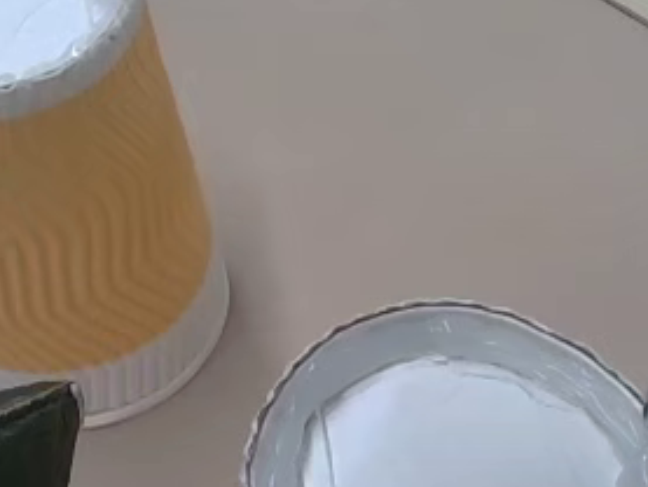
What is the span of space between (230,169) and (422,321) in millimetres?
140

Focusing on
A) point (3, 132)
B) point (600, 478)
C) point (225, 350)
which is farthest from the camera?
point (225, 350)

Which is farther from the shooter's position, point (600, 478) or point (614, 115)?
point (614, 115)

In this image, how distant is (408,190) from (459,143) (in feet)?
0.078

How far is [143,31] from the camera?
0.163 m

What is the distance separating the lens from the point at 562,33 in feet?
0.970

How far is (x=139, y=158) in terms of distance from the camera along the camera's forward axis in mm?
168

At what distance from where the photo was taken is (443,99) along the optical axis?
0.274 m

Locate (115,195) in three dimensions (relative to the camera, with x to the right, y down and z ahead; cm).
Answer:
(-3.7, -0.8, 16.7)

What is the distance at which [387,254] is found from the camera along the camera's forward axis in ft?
0.772

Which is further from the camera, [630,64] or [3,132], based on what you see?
[630,64]

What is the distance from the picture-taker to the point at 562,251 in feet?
0.778

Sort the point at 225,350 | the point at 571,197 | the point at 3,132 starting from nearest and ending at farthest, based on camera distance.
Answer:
1. the point at 3,132
2. the point at 225,350
3. the point at 571,197

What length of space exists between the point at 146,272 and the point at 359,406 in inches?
3.12

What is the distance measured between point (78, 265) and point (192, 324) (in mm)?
40

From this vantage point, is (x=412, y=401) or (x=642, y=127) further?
(x=642, y=127)

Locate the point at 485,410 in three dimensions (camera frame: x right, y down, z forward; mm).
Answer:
(20, 21, 115)

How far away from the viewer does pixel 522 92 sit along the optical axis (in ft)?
0.908

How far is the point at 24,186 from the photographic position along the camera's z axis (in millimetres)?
156

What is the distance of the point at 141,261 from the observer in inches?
7.06

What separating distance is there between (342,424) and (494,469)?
0.75 inches

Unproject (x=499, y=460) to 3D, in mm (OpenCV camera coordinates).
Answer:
(21, 26, 110)

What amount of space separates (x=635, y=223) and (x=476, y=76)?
6.7 cm
